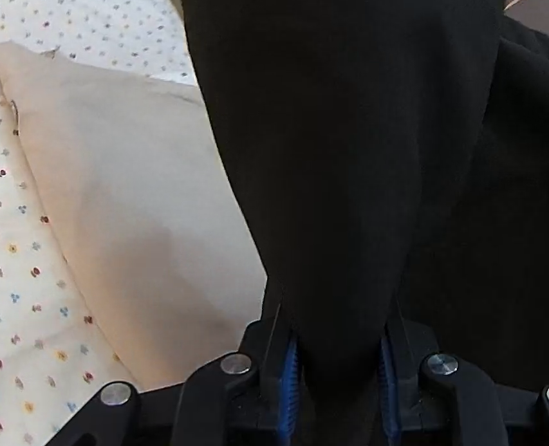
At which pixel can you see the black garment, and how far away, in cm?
[338,74], 8.1 cm

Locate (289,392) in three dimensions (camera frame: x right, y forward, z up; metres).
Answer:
(0.002, 0.078, -0.035)

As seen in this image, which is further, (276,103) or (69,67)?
(69,67)

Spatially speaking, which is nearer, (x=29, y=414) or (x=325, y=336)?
(x=325, y=336)

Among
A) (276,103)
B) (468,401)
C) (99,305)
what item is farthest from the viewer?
(99,305)

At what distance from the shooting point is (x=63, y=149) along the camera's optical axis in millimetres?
292

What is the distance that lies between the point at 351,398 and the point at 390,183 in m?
0.057

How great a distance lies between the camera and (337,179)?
8.5cm

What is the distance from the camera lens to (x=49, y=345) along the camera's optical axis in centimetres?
25.0

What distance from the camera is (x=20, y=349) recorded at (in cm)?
23.4

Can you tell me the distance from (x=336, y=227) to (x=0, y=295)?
270mm

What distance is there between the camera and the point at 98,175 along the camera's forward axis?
0.298 metres

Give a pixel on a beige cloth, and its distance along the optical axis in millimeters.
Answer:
(126, 190), 310 millimeters

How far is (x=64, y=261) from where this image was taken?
11.22 inches

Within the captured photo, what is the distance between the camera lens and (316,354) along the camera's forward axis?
94 mm

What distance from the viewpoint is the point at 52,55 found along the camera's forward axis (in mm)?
324

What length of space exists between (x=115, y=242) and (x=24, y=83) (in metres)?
0.179

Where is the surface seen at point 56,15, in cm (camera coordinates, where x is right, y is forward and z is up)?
(-26.4, 36.7, 22.9)

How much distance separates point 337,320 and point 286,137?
0.142 ft
